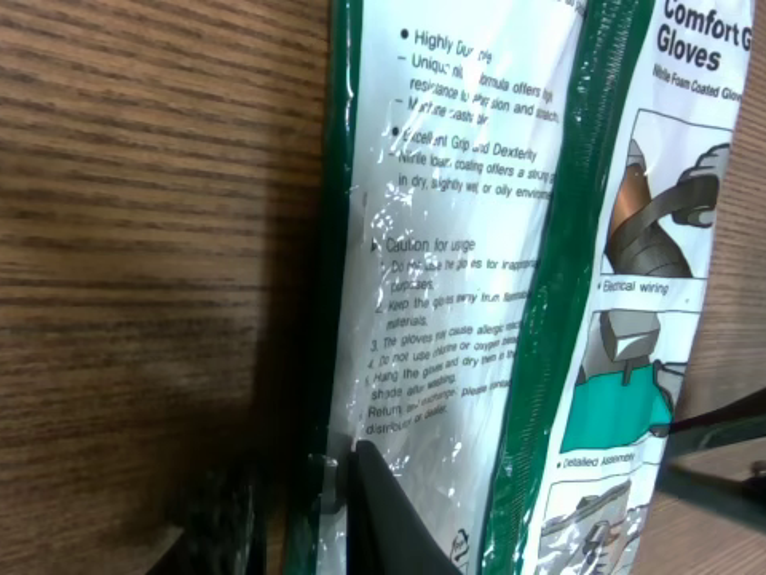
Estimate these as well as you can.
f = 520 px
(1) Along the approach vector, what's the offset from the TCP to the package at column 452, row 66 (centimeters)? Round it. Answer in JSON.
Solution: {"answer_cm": 3}
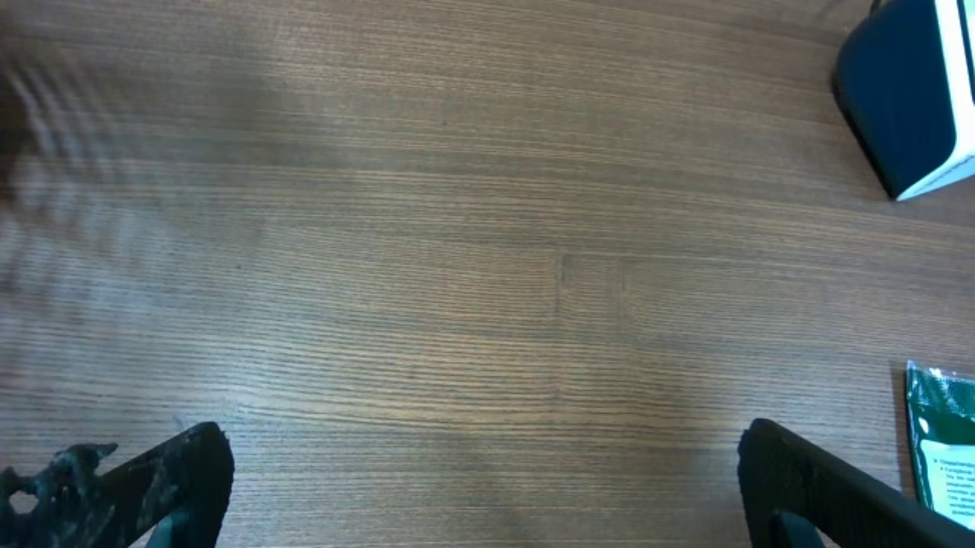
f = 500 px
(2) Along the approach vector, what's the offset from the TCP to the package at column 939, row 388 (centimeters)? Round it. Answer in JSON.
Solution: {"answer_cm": 16}
